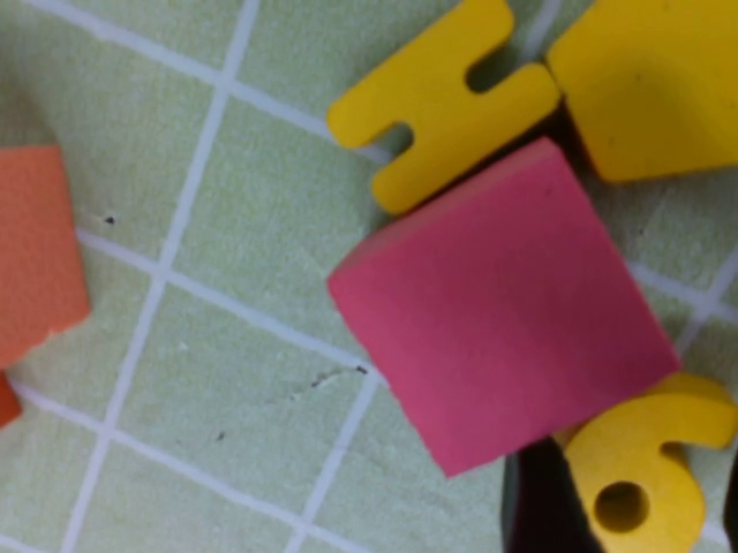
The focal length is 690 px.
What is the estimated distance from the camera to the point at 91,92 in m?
0.15

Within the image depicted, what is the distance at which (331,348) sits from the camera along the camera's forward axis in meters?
0.16

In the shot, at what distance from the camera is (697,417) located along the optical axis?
0.419ft

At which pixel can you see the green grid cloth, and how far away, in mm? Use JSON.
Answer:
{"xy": [231, 345], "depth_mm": 162}

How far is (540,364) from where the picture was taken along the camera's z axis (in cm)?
10.2

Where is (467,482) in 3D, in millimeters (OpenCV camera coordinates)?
(25, 46, 161)

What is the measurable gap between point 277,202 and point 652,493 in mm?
95

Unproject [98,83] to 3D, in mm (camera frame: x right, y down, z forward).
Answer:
(-56, -43, 151)

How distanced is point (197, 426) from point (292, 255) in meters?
0.05

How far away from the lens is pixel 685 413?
0.419ft

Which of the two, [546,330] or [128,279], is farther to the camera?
[128,279]

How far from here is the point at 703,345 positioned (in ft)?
0.45

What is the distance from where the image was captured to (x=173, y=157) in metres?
0.15

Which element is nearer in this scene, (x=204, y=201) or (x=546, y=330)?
(x=546, y=330)

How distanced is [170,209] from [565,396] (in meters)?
0.10

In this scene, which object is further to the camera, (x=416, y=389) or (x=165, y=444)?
(x=165, y=444)

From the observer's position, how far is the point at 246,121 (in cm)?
14.8
